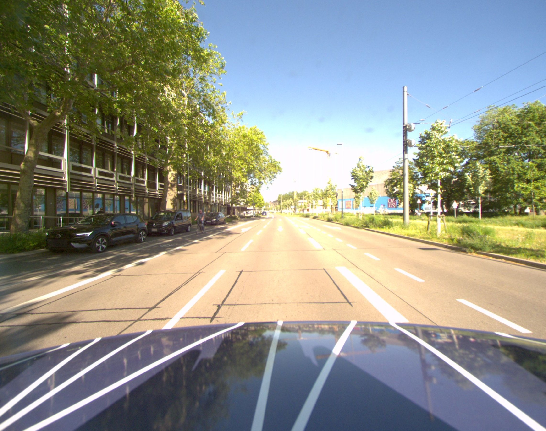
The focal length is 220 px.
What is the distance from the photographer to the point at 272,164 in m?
39.6

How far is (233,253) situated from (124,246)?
21.9 feet

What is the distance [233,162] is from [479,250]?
24490mm

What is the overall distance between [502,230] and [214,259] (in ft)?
53.1

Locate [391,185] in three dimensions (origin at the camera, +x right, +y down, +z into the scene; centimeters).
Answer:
(2939, -742, 5278)

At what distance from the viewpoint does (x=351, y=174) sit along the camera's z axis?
20232mm

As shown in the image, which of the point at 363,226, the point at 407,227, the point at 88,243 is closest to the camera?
the point at 88,243

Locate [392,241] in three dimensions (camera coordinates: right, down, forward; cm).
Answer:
(589, 126, 1048)

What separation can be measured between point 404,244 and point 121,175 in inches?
1004

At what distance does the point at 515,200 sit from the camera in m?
29.5

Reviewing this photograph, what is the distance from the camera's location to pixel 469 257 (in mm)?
6667

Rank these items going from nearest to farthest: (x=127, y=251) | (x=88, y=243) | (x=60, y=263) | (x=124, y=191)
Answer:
(x=60, y=263)
(x=88, y=243)
(x=127, y=251)
(x=124, y=191)

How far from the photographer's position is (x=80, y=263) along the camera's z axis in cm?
810

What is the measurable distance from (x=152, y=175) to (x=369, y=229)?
2992 centimetres

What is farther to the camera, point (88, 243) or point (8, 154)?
point (8, 154)

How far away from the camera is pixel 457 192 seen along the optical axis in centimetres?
4118

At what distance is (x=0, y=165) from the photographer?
13.0 meters

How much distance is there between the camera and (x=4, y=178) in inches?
518

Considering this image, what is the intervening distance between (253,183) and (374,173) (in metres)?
23.7

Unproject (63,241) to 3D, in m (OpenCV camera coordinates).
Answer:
(-7.74, 0.96, 8.38)

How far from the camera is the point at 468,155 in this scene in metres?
42.7

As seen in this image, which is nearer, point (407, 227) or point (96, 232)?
point (96, 232)

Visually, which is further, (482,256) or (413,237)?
(413,237)
